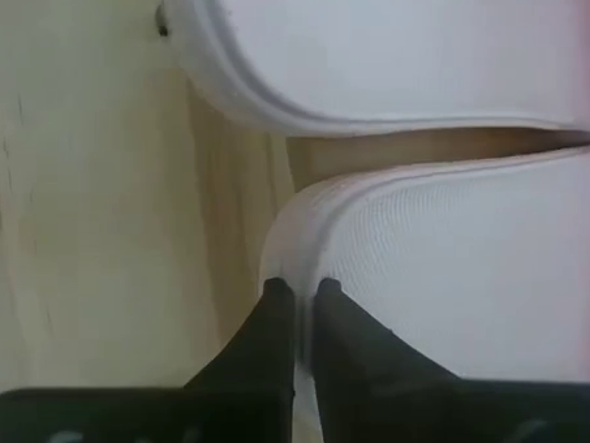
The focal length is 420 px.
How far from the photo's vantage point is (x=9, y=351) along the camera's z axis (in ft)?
0.725

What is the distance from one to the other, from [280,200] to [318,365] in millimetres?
203

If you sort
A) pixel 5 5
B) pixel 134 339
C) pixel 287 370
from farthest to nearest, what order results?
pixel 134 339 > pixel 5 5 > pixel 287 370

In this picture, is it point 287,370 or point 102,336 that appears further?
point 102,336

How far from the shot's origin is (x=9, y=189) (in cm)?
21.5

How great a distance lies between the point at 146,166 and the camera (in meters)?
0.245

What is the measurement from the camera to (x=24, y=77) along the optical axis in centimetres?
21.3

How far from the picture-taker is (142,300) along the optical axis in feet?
0.822

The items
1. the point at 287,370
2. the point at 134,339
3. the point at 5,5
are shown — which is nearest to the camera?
the point at 287,370

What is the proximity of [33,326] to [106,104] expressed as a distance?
0.426 ft

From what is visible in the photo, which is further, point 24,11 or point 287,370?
point 24,11

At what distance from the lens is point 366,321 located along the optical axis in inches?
3.22

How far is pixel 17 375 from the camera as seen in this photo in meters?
0.224

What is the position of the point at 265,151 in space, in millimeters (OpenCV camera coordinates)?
(-20, -45, 278)

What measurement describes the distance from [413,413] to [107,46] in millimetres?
247

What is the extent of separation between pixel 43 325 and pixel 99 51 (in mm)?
156

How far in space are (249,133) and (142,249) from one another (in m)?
0.098

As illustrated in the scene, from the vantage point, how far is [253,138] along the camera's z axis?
10.76 inches

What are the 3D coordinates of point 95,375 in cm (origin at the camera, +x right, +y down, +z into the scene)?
(-11.7, 9.1, 24.2)

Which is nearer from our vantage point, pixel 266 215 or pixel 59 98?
pixel 59 98

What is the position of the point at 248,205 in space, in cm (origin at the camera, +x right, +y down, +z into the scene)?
(-3.1, -1.1, 27.6)

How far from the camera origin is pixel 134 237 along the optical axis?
0.246 m

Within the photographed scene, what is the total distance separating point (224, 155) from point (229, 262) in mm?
68
